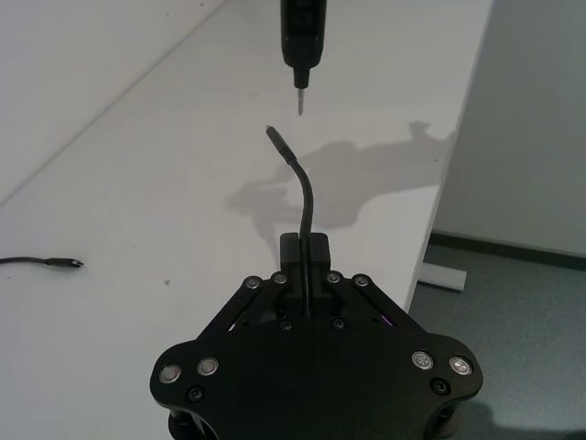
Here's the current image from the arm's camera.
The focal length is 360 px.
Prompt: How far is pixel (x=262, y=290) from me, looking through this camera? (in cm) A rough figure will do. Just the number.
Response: 16

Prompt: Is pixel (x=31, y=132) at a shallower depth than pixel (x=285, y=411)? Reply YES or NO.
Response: NO

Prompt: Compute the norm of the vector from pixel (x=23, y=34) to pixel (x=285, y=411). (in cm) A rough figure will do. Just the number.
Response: 60

